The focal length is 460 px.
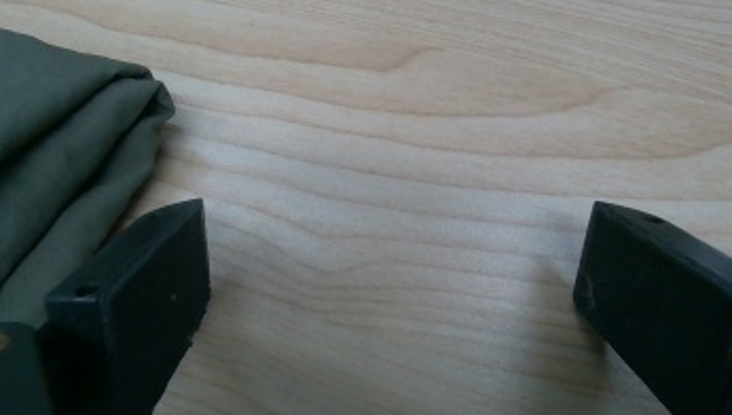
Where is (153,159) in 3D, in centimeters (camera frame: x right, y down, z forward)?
(-5.1, -1.1, 10.8)

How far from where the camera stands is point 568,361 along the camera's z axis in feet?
0.317

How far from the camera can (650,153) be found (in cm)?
12.1

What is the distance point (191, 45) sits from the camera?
0.135 m

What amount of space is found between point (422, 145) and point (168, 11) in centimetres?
9.1

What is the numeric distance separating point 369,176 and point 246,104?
0.133 ft

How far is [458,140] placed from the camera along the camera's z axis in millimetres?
121

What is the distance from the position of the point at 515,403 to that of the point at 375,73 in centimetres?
9.1

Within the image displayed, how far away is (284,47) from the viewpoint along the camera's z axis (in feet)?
0.443

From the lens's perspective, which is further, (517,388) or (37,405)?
(517,388)

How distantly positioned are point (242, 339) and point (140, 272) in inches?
1.47

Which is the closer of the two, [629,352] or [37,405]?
[37,405]

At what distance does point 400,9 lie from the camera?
0.143 metres

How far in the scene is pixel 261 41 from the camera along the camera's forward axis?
13.6 cm

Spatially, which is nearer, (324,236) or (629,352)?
(629,352)

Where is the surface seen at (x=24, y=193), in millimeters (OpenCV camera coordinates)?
(-68, -3, 88)

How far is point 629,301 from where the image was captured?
0.254 ft

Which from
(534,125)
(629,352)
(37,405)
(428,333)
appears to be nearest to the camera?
(37,405)

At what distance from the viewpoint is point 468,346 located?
0.319 feet

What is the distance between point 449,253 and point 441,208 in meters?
0.012

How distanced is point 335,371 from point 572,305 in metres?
0.053

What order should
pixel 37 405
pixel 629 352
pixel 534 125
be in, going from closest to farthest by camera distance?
1. pixel 37 405
2. pixel 629 352
3. pixel 534 125

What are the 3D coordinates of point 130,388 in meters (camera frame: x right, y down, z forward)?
(-0.033, 0.025, 0.063)
